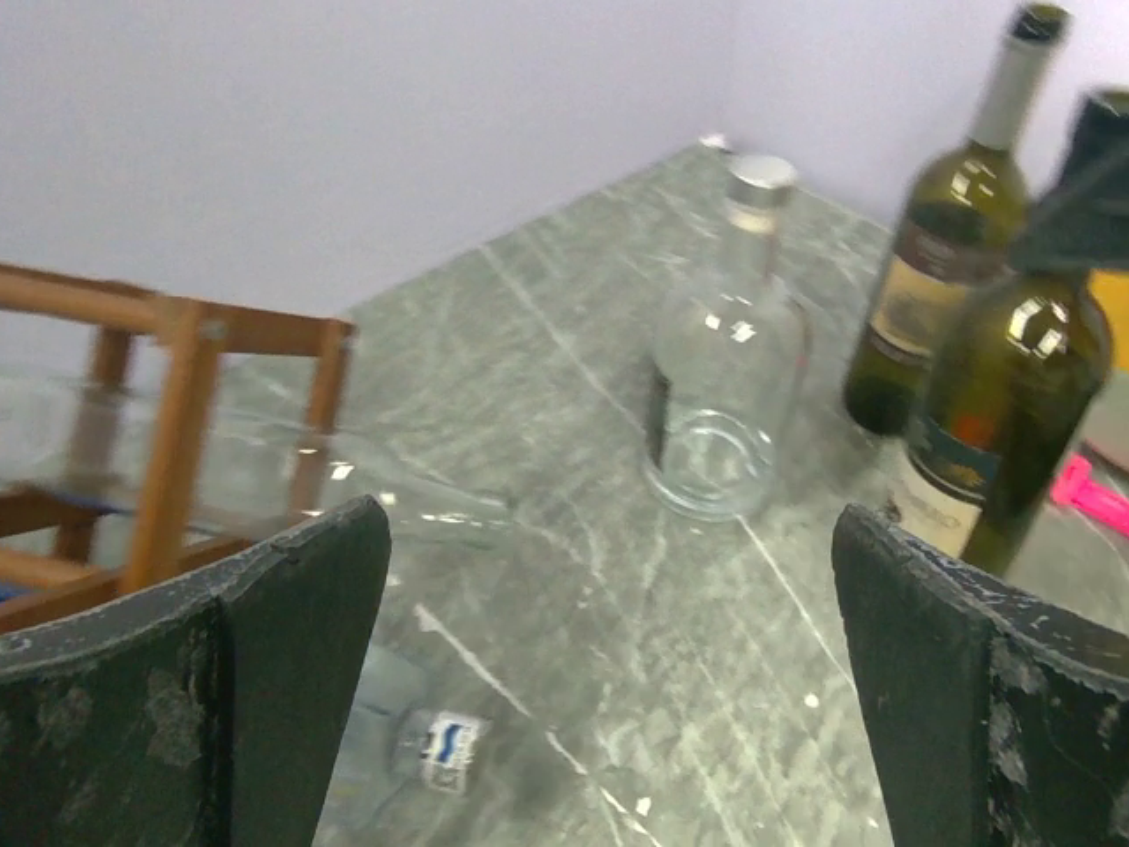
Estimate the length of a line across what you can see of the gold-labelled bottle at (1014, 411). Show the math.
Actual size: about 6.7 cm
Edges: (929, 369), (1071, 440)
Apparent size = sqrt((1071 - 929)^2 + (440 - 369)^2) = 159 px
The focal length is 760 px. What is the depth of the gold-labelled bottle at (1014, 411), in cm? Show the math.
Depth = focal length * actual size / apparent size = 760 * 6.7 / 159 = 32.0 cm
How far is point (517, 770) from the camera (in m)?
0.397
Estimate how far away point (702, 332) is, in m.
0.427
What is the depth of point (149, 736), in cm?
7.4
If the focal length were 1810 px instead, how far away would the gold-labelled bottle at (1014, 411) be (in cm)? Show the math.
Depth = focal length * actual size / apparent size = 1810 * 6.7 / 159 = 76.3 cm
